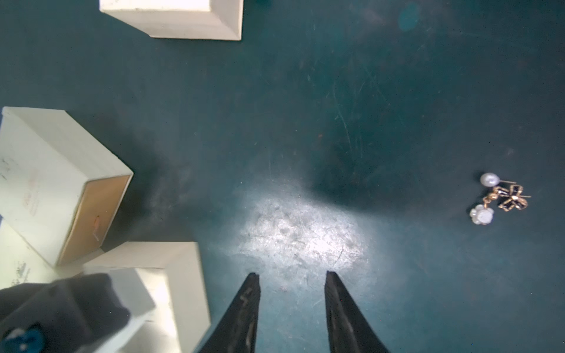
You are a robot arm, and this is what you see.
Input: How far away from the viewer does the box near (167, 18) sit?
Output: ~0.120 meters
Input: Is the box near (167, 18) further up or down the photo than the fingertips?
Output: Up
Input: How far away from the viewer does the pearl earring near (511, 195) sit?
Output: ~0.120 meters
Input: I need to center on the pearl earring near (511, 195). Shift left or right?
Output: Right
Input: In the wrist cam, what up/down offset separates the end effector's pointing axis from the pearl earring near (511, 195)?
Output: Up: 0.023 meters
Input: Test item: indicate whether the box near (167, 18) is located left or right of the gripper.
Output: Left
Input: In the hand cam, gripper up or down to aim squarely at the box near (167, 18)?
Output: Up
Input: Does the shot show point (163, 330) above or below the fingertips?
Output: Below
